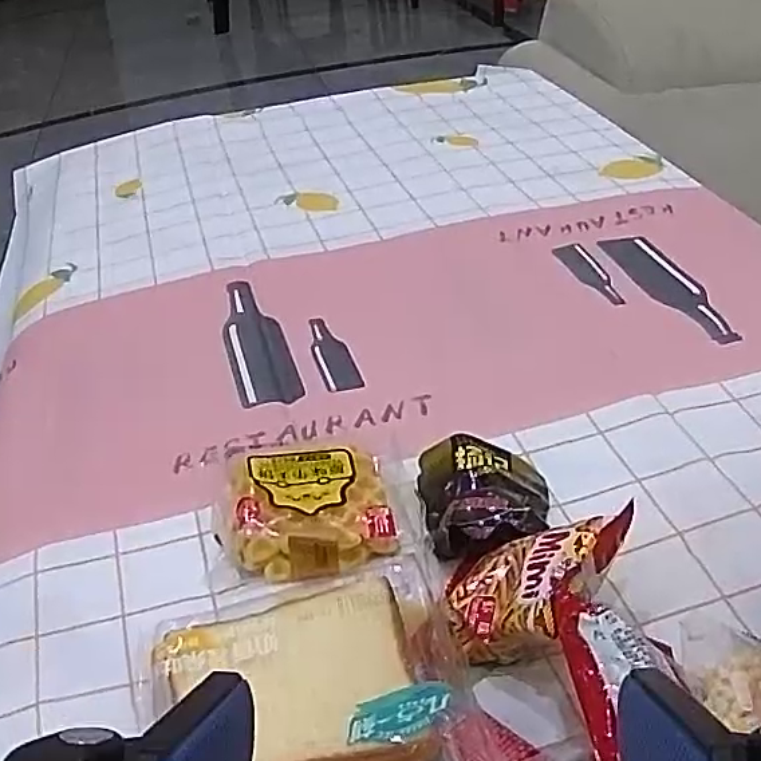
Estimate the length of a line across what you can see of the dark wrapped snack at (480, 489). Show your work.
True size ≈ 6.7 cm
Endpoints: (424, 511), (536, 469)
Size in pixels = √((536 − 424)² + (511 − 469)²) = 120 px
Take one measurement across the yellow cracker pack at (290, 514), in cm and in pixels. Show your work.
True size ≈ 8.9 cm
Endpoints: (217, 526), (389, 500)
Size in pixels = √((389 − 217)² + (526 − 500)²) = 174 px
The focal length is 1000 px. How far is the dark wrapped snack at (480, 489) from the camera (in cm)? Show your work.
Distance from the camera = focal length × true size ÷ size in pixels = 1000 × 6.7 ÷ 120 = 55.8 cm
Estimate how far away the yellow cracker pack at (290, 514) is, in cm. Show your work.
Distance from the camera = focal length × true size ÷ size in pixels = 1000 × 8.9 ÷ 174 = 51.1 cm
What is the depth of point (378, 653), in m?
0.42
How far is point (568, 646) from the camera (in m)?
0.38
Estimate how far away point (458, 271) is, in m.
0.76
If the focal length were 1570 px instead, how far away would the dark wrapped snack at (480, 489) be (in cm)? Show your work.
Distance from the camera = focal length × true size ÷ size in pixels = 1570 × 6.7 ÷ 120 = 87.7 cm
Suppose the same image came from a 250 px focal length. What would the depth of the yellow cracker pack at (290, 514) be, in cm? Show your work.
Distance from the camera = focal length × true size ÷ size in pixels = 250 × 8.9 ÷ 174 = 12.8 cm
